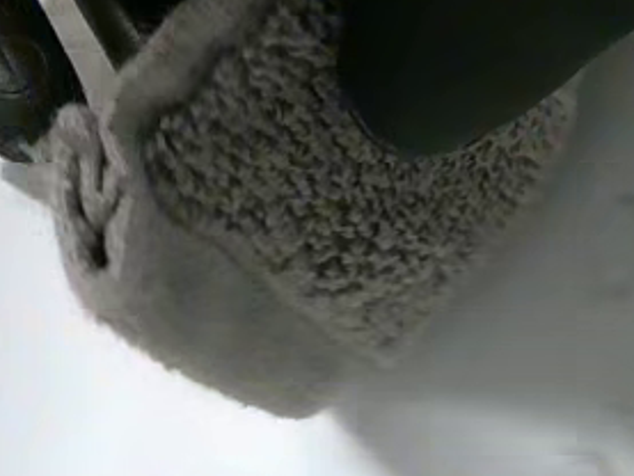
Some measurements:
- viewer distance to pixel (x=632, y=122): 16 cm
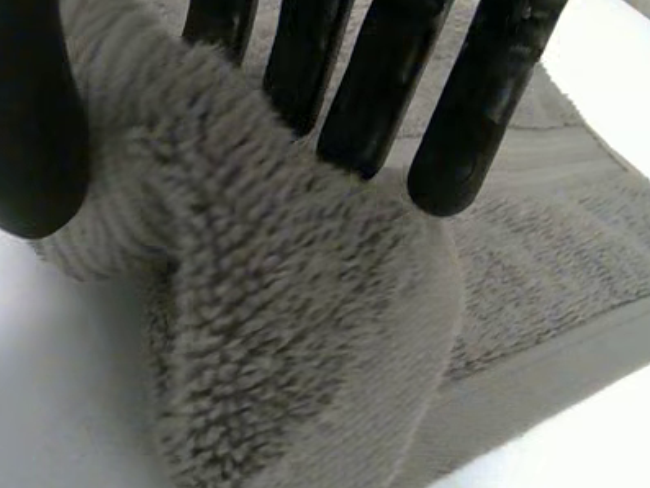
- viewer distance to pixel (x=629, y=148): 35 cm
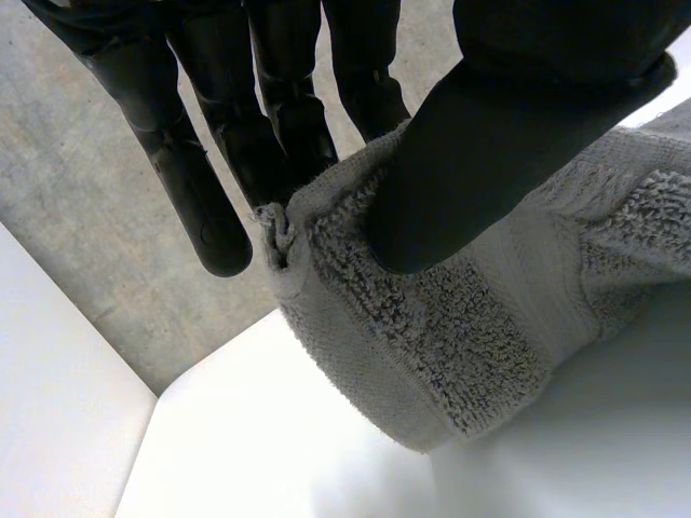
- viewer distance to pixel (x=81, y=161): 56 cm
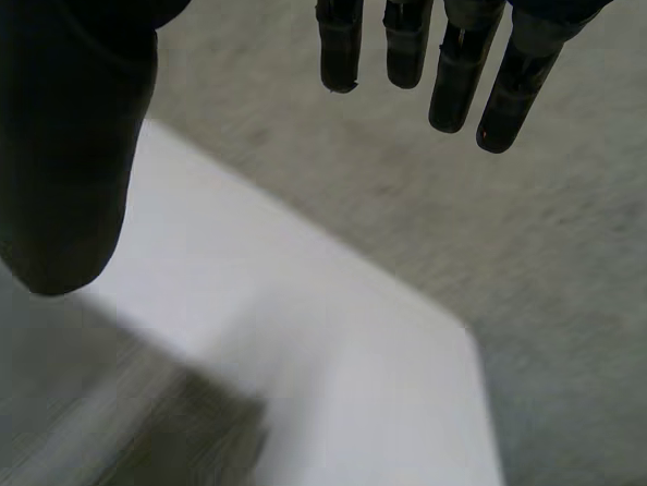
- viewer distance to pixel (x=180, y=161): 60 cm
